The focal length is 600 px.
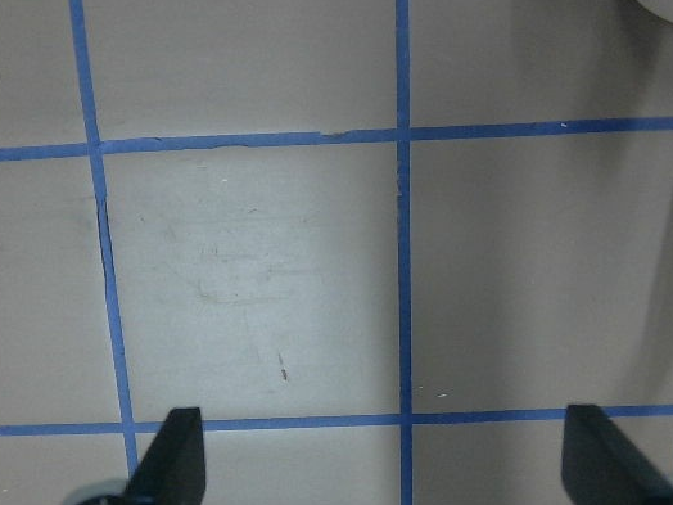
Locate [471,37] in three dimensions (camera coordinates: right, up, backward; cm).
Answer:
(10.1, 15.9, -45.1)

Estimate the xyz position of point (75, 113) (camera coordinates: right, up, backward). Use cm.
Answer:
(-20.0, 10.6, -46.5)

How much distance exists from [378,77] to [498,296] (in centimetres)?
19.7

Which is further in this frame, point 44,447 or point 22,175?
point 44,447

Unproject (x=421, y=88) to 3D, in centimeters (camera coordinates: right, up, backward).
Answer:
(6.5, 12.4, -45.8)

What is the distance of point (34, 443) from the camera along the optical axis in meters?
0.517

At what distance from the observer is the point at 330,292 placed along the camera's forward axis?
48.9cm

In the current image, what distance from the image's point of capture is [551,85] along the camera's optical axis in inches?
17.97

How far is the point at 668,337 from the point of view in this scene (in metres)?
0.491

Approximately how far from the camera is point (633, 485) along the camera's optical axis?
10.7cm

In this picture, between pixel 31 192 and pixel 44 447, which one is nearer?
pixel 31 192

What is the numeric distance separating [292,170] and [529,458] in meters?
0.318

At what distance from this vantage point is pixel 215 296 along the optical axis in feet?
1.608

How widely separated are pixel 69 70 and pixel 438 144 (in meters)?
0.285

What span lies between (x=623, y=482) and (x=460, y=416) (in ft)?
1.351

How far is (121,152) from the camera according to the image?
0.470 m

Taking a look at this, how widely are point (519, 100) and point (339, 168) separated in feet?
0.478

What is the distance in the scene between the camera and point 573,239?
1.567ft

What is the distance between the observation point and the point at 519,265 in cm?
48.2

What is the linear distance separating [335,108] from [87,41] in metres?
0.191
